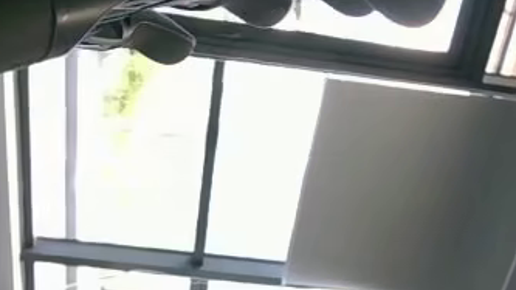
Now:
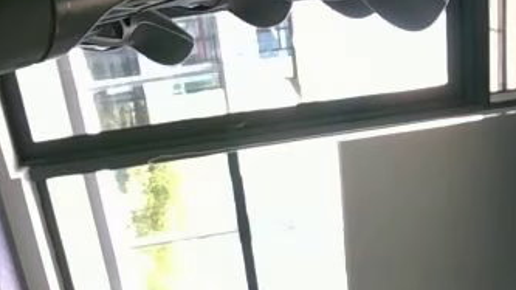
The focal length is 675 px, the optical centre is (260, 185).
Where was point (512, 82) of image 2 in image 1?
[507, 69]
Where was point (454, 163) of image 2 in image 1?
[432, 132]
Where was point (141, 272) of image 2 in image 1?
[100, 153]
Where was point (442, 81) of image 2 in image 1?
[442, 48]
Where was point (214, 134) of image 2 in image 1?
[206, 37]
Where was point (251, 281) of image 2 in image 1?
[205, 190]
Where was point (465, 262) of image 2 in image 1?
[412, 227]
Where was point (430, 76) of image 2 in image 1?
[433, 40]
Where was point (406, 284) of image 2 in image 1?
[351, 233]
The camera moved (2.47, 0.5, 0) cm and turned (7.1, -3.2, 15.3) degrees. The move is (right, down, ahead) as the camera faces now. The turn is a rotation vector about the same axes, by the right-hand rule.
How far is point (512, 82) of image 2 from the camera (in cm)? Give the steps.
Match in image 1: (507, 69)
Lens distortion: small
Without the rotation = (507, 69) rotated by (-7.1, 3.2, -15.3) degrees = (516, 85)
Parallax in x = 516 - 512 = 4 px, too small to triangulate
Depth by eye ≈ 275.4 cm
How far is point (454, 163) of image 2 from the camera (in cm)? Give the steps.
Match in image 1: (432, 132)
Lens distortion: small
Without the rotation = (432, 132) rotated by (-7.1, 3.2, -15.3) degrees = (462, 166)
Parallax in x = 462 - 454 = 8 px, too small to triangulate
Depth by eye ≈ 270.2 cm
